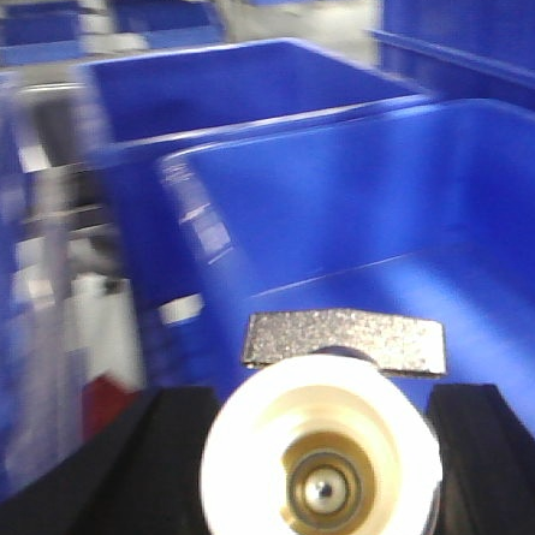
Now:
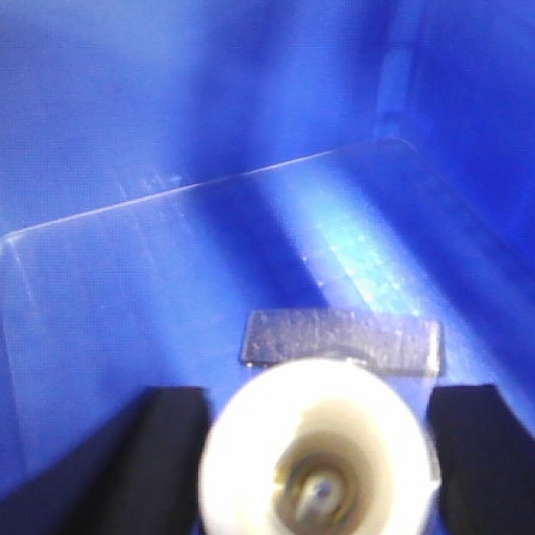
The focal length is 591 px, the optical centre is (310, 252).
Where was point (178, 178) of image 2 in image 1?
[317, 270]
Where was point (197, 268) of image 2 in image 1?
hidden
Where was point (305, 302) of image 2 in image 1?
hidden
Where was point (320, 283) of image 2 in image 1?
hidden
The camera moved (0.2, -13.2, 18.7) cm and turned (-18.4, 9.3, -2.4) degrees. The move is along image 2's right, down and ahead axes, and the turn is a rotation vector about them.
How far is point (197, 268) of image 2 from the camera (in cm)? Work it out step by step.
Match in image 1: hidden, so can't triangulate
Estimated depth ≈ 35.8 cm
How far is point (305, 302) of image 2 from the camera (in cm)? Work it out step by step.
Match in image 1: hidden, so can't triangulate
Estimated depth ≈ 34.4 cm
